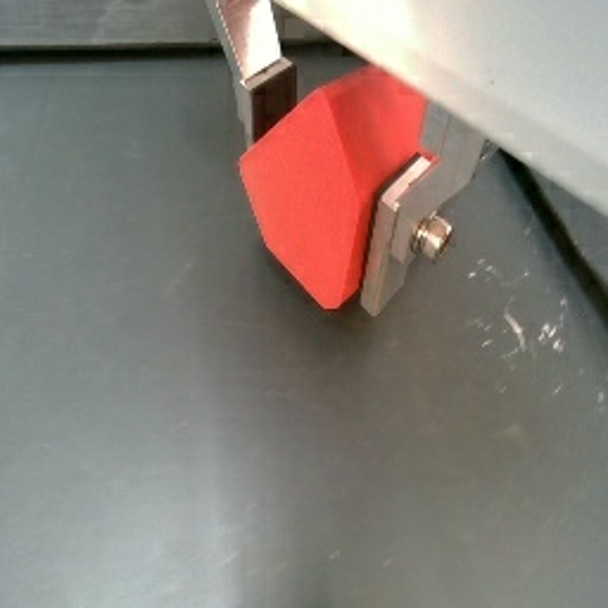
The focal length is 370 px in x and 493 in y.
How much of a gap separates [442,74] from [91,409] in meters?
0.13

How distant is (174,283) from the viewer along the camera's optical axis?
6.01 inches

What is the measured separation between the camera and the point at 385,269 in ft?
0.39

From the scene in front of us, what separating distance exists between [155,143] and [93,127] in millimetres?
35

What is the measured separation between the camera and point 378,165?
0.11 metres

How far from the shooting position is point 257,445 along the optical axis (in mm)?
124

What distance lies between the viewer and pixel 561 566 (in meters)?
0.11

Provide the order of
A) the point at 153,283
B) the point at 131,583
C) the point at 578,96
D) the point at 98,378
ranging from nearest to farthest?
1. the point at 578,96
2. the point at 131,583
3. the point at 98,378
4. the point at 153,283

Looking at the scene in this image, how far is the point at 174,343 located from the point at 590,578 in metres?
0.15

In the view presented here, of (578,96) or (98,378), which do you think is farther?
(98,378)

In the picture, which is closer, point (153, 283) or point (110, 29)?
point (153, 283)

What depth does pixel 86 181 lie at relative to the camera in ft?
0.58

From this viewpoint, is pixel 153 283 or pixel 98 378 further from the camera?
pixel 153 283

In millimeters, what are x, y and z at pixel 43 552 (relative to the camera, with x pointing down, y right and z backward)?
(53, -72, -105)

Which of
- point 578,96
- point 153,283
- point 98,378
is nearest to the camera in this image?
point 578,96

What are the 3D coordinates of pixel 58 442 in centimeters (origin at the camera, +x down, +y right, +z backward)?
(3.3, -7.8, -12.0)

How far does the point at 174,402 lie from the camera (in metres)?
0.13

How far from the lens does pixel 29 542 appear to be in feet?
0.35

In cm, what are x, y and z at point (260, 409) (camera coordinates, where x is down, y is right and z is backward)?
(2.7, -1.3, -13.0)

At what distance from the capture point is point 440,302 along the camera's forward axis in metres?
0.16

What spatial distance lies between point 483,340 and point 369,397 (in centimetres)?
5.4

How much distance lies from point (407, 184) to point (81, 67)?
0.21m
